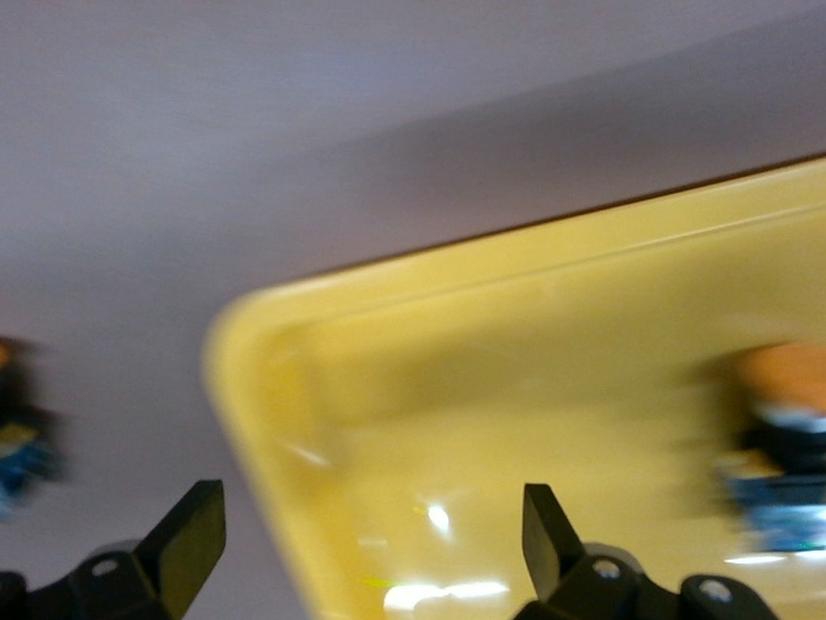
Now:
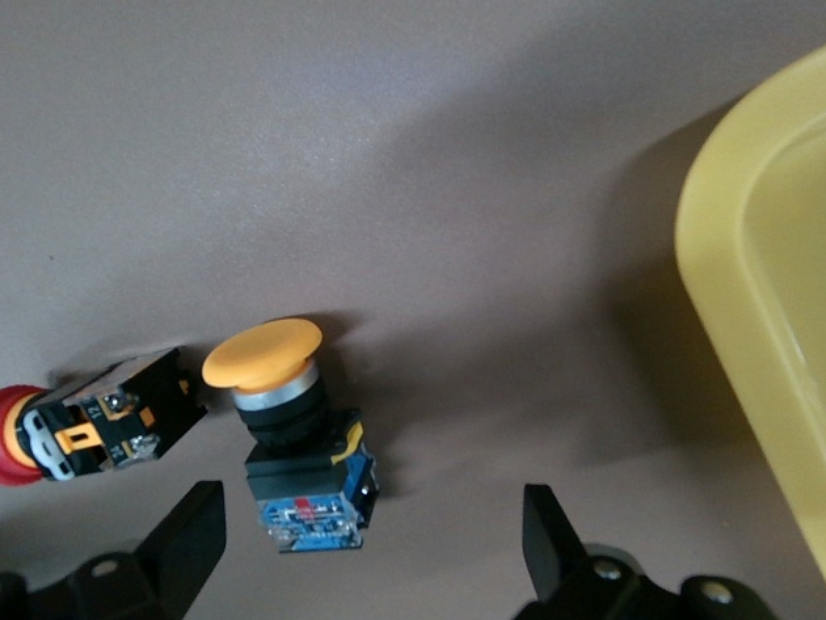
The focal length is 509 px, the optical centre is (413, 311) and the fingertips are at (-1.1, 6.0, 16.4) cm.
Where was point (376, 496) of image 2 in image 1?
[43, 478]
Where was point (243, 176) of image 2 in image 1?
out of view
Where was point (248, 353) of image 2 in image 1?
out of view
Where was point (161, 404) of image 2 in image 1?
out of view
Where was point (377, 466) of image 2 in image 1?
[52, 456]
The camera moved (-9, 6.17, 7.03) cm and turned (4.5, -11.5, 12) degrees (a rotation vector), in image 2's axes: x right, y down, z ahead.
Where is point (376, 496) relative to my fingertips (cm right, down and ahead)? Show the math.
In image 1: (43, 478)
Lens distortion: small
Without the rotation = (43, 478) rotated by (-4.5, 11.5, -12) degrees = (213, 561)
Disparity in x = 213 − 376 = -163 px
Pixels from centre = 213 − 413 = -200 px
Depth = (focal length × move right − pixels from centre × move ahead) ÷ disparity = (509 × (-9) − (-200) × 7.03) ÷ (-163) = (-4581 − (-1406)) ÷ (-163) = -3175 ÷ (-163) = 19.5 cm
Right of the camera = (x − centre x) × depth ÷ focal length = (376 − 413) × 19.5 ÷ 509 = -1.4 cm
Down from the camera = (y − centre y) × depth ÷ focal length = (496 − 311) × 19.5 ÷ 509 = 7.1 cm
Offset = (right, down, depth) − fingertips = (-1.4, 7.1, 19.5) − (-1.1, 6.0, 16.4) = (-0.3, 1.1, 3.1) cm
Between the fingers? no
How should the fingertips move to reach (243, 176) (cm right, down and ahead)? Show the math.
In image 1: out of view, so can't triangulate
Depth ≈ 16.8 cm
Right of the camera = (x − centre x) × depth ÷ focal length = (243 − 413) × 16.8 ÷ 509 = -5.6 cm
Down from the camera = (y − centre y) × depth ÷ focal length = (176 − 311) × 16.8 ÷ 509 = -4.5 cm
Offset = (right, down, depth) − fingertips = (-5.6, -4.5, 16.8) − (-1.1, 6.0, 16.4) = (-4.5, -10.5, 0.4) cm
Between the fingers? no
